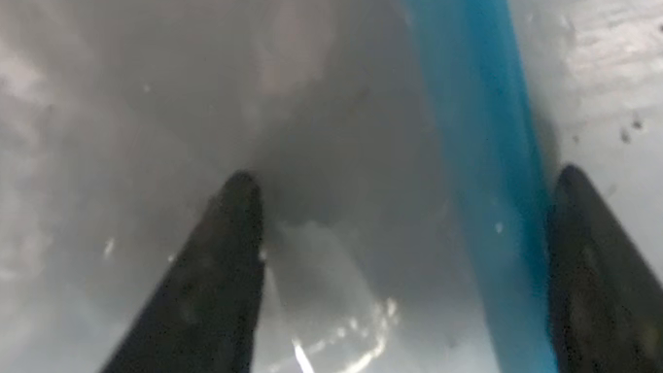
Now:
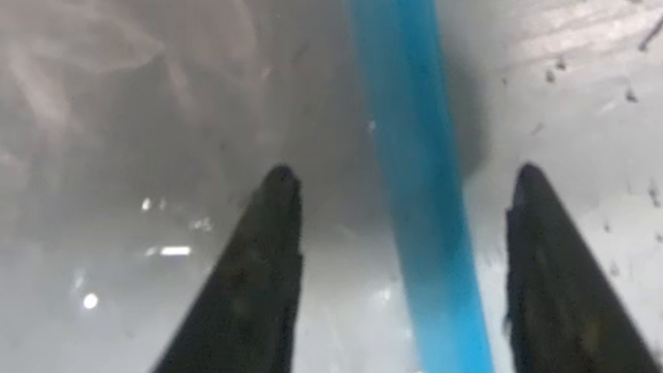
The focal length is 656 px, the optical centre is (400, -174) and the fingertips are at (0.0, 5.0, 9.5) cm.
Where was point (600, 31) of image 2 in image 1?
out of view
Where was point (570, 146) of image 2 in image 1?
[645, 210]
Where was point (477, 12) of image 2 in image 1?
[548, 63]
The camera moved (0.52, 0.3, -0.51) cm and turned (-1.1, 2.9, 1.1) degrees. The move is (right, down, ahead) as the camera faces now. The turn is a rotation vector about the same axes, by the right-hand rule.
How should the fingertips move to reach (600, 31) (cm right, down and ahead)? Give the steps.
In image 1: out of view, so can't triangulate
Depth ≈ 10.3 cm
Right of the camera ≈ 3.1 cm
Down from the camera ≈ 3.0 cm
From the fingertips = (right, down, depth) − fingertips = (3.1, 3.0, 10.3) − (0.0, 5.0, 9.5) = (3.1, -2.0, 0.8) cm
If I closed now, would that point be between the fingertips? no
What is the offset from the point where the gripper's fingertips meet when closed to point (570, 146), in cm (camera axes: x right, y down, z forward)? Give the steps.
In image 1: (645, 210)
Lens distortion: small
Corrected for the turn = (645, 210) rotated by (1.1, -2.9, -1.1) degrees = (612, 182)
Disparity in x = 612 − 570 = 42 px
Pixels from centre = 612 − 400 = 212 px
Depth = (focal length × move right − pixels from centre × move ahead) / disparity = (656 × 0.52 − 212 × (-0.51)) / 42 = (341.12 − (-108.12)) / 42 = 449.24 / 42 = 10.7 cm
Right of the camera ≈ 2.8 cm
Down from the camera ≈ 4.9 cm
From the fingertips = (right, down, depth) − fingertips = (2.8, 4.9, 10.7) − (0.0, 5.0, 9.5) = (2.8, -0.1, 1.2) cm
If I closed now, would that point be between the fingertips? maybe
